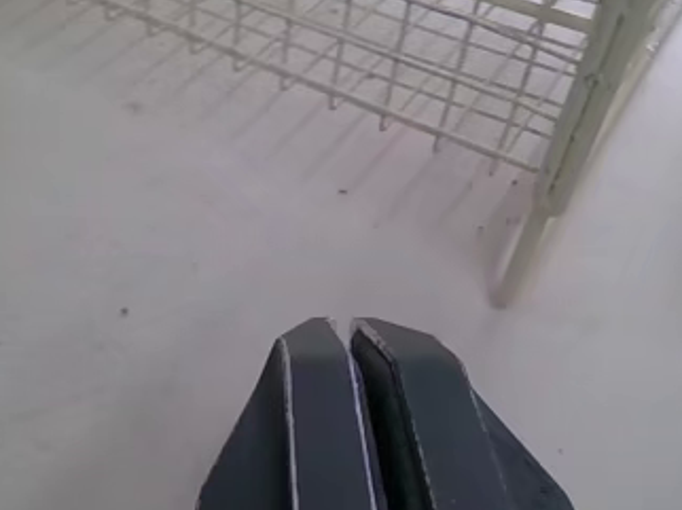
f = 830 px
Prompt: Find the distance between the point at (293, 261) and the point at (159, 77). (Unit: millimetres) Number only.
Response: 78

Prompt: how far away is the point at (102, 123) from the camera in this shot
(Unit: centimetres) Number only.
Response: 21.5

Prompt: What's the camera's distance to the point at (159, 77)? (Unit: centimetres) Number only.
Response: 23.0

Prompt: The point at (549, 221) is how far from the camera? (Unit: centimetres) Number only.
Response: 19.7

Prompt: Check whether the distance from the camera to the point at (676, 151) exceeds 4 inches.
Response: yes

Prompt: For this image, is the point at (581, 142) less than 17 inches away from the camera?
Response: yes

